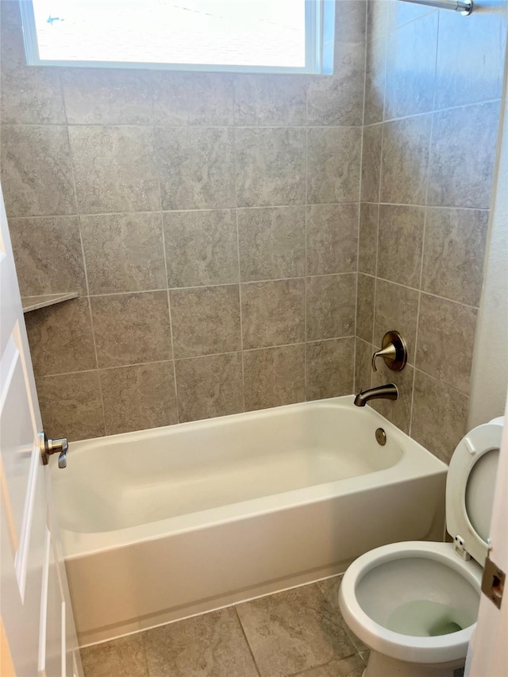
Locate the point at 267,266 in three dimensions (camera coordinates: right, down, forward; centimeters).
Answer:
(6, -32, 226)

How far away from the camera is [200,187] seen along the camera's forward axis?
6.84 feet

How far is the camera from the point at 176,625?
1792 mm

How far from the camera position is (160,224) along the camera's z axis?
2070 millimetres

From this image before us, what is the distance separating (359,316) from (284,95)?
104 cm

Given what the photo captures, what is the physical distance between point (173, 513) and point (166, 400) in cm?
49

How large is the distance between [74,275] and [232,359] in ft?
2.55

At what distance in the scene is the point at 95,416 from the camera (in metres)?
2.22

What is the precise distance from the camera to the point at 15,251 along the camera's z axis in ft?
6.42

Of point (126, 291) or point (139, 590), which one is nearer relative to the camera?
point (139, 590)

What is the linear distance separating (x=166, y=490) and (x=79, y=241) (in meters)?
1.16

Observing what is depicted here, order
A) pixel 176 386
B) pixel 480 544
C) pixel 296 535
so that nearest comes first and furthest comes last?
pixel 480 544
pixel 296 535
pixel 176 386

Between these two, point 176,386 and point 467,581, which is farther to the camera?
point 176,386

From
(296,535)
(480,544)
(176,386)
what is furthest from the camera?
(176,386)

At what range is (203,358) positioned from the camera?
230cm

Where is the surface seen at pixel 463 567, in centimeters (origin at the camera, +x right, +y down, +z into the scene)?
(62, 68, 151)

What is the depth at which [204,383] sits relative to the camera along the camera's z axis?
91.9 inches

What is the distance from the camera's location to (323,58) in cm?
218

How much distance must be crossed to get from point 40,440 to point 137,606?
3.07 feet

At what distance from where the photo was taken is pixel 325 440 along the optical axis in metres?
2.55

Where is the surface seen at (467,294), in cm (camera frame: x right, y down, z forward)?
(71, -15, 168)

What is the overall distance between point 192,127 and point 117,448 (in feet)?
4.57

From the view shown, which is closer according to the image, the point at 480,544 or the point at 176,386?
the point at 480,544
